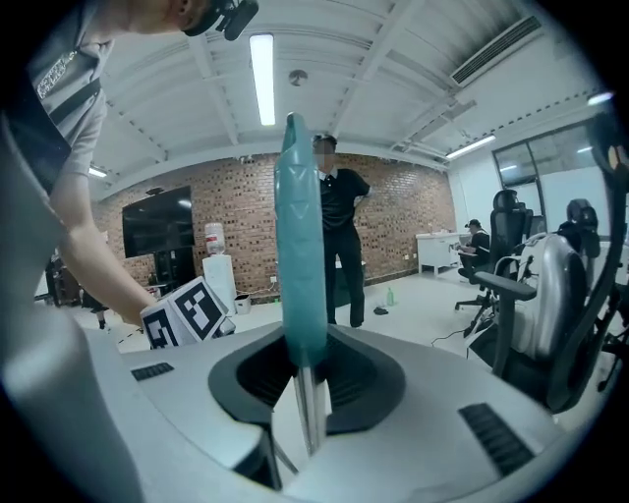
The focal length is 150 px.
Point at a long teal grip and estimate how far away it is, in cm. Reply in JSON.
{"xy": [298, 197], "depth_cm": 7.5}
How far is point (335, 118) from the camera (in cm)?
194.2
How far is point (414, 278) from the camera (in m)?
2.47
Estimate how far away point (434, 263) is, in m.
2.37
